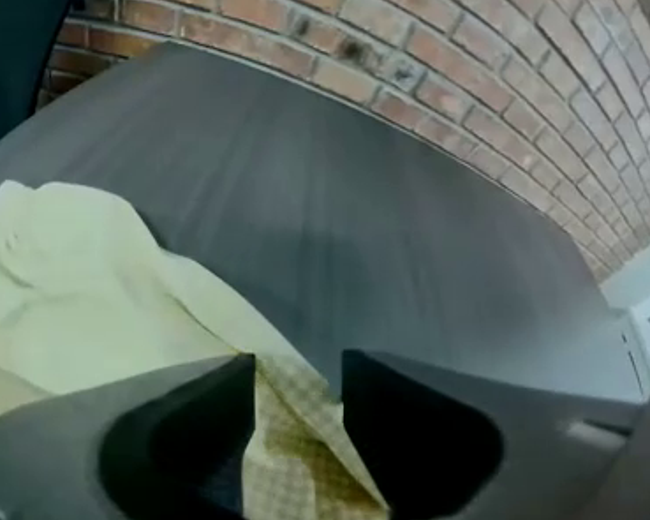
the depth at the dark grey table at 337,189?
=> 26.5 centimeters.
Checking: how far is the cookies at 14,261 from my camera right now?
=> Not found.
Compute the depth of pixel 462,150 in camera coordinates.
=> 50.3 centimeters.
